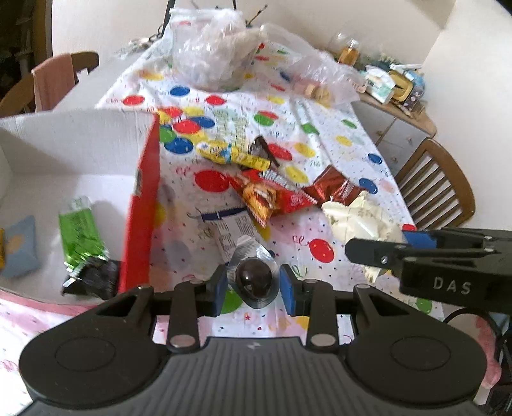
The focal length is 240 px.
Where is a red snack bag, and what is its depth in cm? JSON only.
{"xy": [331, 185], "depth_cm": 35.3}
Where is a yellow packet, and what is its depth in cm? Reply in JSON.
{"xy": [219, 152], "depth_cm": 36.6}
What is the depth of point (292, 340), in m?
0.060
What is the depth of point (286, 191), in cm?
31.6
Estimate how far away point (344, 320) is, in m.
0.269
